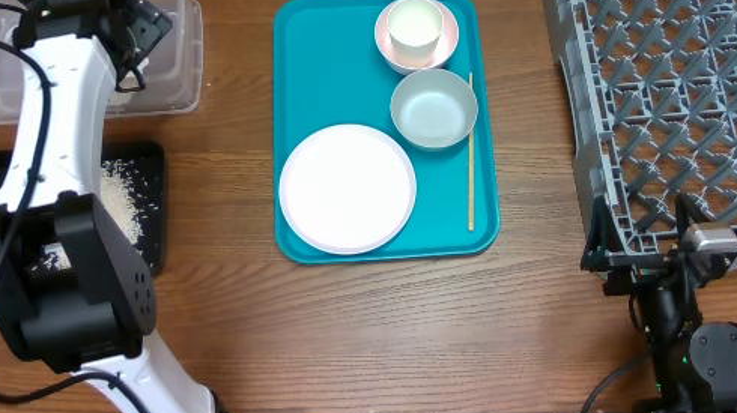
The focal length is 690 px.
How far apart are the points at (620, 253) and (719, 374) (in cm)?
14.6
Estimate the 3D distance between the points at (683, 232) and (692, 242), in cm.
1.5
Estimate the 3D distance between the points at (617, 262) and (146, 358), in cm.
44.6
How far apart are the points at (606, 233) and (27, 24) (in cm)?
57.6
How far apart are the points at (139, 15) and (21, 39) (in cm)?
20.9
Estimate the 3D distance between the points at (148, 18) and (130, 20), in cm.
2.8
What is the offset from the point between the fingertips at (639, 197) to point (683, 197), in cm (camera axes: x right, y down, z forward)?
4.7, 0.0, -0.2
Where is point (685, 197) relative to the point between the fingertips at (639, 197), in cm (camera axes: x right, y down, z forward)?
4.7, 0.0, -0.5
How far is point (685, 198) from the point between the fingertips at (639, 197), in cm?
4.8
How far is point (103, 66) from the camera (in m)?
0.58
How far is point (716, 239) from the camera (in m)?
0.70
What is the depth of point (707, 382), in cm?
58.8
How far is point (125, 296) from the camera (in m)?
0.48
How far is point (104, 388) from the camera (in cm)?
55.4
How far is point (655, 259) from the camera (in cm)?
68.6
